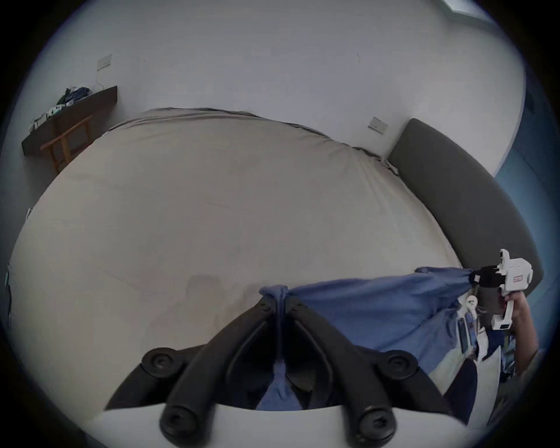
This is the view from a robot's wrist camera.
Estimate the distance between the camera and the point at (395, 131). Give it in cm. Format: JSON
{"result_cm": 102.7}
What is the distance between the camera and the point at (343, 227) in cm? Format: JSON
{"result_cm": 43.0}
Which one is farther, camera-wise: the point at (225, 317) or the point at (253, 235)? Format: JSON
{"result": "point at (253, 235)"}
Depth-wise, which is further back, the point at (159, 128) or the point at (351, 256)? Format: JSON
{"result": "point at (159, 128)"}
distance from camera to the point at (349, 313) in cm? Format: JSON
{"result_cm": 25.4}
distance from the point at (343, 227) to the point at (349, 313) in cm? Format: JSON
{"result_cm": 23.6}
